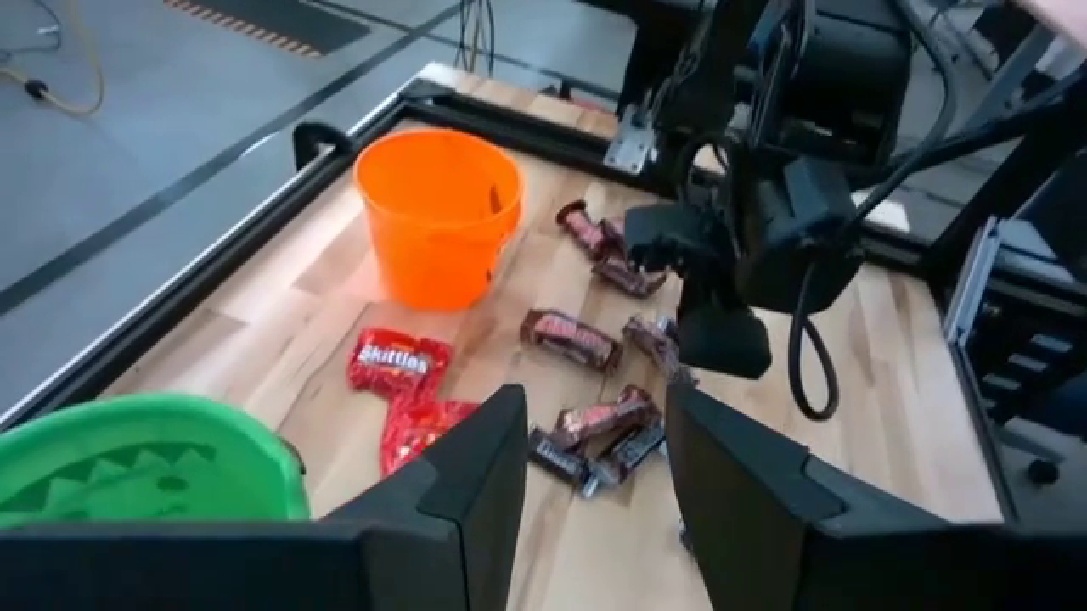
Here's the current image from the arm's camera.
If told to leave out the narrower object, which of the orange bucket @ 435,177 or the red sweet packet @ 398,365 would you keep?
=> the orange bucket
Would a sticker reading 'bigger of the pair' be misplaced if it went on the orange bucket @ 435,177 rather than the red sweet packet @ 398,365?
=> no
